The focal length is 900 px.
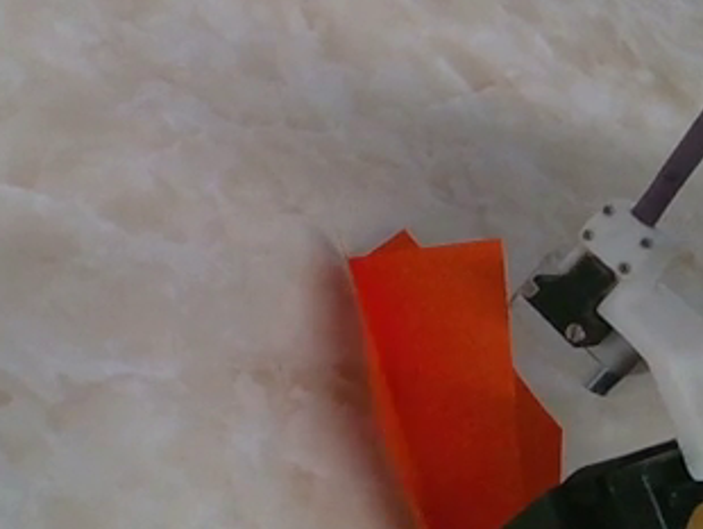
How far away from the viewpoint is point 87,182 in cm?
31.6

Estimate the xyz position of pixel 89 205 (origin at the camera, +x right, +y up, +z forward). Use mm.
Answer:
(-94, 21, 312)

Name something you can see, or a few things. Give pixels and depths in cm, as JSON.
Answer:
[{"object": "paper plane", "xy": [441, 389], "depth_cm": 30.9}]

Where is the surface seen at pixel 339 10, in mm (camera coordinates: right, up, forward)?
(-7, 125, 438)

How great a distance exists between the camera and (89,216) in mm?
310

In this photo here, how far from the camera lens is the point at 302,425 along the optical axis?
31.8 centimetres

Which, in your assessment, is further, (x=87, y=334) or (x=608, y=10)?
(x=608, y=10)

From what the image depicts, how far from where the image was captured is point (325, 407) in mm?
327

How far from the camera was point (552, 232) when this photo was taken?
44.2 centimetres

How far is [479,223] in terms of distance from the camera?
41.9cm

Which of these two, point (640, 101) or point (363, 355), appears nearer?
point (363, 355)

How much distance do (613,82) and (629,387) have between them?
20.0 centimetres

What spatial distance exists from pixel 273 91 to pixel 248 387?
0.139m

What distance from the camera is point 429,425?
1.022ft

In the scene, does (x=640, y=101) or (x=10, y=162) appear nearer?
(x=10, y=162)

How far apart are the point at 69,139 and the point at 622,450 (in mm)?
262

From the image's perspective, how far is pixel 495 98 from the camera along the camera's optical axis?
470mm

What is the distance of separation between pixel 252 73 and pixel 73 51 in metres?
0.081
